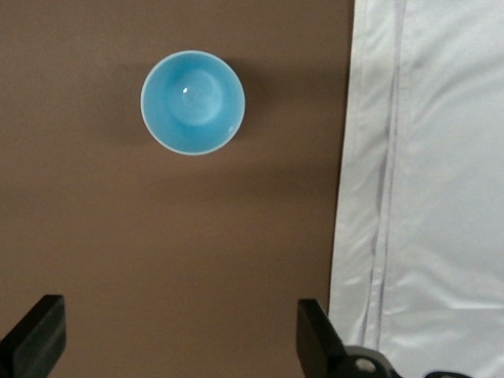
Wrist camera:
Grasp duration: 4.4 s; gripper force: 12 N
If the end effector travels 38 centimeters straight along where it's pointed, does it stop short of the blue cup at pixel (193, 102)? Reply YES or NO. NO
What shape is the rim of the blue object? The rim of the blue object is round.
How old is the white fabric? The photo can't show how old the white fabric is.
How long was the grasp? The grasp lasted 4.4 s.
How far is the blue cup at pixel (193, 102) from the tool's pointing line, up or down, in the wrist camera image? 10.4 centimeters up
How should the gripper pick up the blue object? Gently, by its rim.
